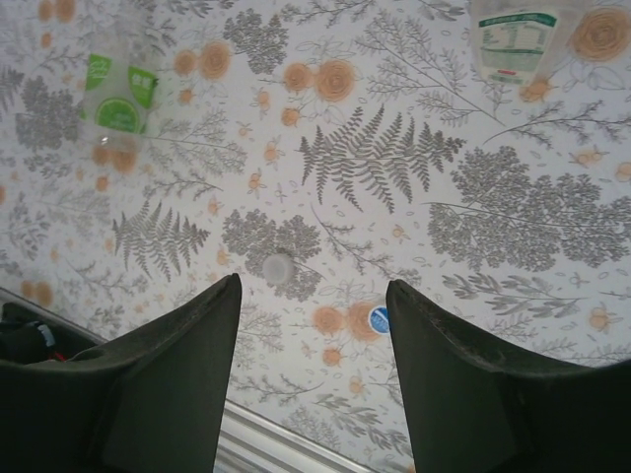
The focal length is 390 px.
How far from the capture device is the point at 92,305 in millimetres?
539

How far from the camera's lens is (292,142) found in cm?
39.9

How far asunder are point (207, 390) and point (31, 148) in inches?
24.68

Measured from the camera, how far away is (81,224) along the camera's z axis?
0.534m

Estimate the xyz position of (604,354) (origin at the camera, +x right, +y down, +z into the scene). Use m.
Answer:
(0.230, 0.095, 0.307)

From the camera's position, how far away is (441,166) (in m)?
0.344

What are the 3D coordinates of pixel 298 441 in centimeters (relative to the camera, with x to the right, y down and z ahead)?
(-2.1, 22.8, 42.5)

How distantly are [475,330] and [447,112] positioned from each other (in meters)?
0.288

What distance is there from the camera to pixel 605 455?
42mm

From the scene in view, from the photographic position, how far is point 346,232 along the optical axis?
38.4 cm

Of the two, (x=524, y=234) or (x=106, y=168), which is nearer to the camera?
(x=524, y=234)

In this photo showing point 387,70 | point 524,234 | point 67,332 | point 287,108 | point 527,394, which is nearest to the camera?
point 527,394

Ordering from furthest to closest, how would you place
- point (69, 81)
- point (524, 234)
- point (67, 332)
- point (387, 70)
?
point (67, 332) → point (69, 81) → point (387, 70) → point (524, 234)

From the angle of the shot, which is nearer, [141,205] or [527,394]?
[527,394]

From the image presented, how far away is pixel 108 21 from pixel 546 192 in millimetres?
538

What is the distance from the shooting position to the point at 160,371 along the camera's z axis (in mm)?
73

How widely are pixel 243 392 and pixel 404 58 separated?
0.394 meters

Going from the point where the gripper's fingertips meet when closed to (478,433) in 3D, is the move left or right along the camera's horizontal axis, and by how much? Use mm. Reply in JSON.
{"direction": "right", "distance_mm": 29}

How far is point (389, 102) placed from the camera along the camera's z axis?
0.358 m

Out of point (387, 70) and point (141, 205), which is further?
point (141, 205)

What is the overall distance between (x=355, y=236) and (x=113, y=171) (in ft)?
1.104

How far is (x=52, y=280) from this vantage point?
22.38 inches

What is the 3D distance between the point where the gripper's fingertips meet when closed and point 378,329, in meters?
0.232

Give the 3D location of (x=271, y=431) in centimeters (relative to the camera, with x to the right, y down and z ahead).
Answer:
(-5.2, 22.3, 43.8)

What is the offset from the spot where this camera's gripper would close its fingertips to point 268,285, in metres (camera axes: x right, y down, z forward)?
(-0.051, 0.036, 0.274)

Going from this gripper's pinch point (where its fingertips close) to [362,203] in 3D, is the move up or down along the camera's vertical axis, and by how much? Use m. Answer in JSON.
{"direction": "up", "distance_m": 0.050}

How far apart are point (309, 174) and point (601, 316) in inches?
11.07
